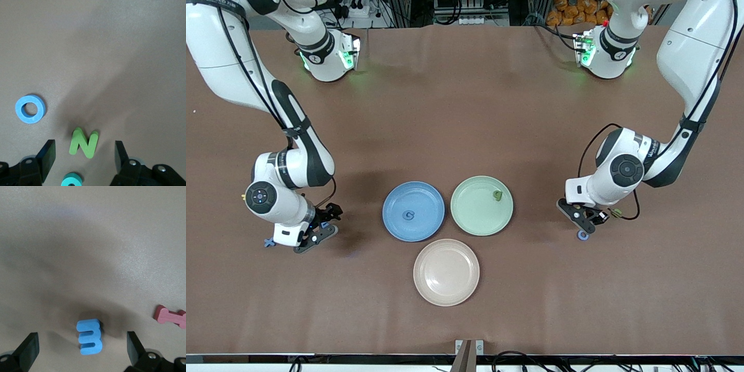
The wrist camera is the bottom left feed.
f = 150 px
From the lens, the dark red letter at (172, 316) is about 14.7 cm away.
The z-distance from the camera to point (162, 348) is 16.1 cm.
Point (71, 238) has a depth from the camera of 14.1 cm.
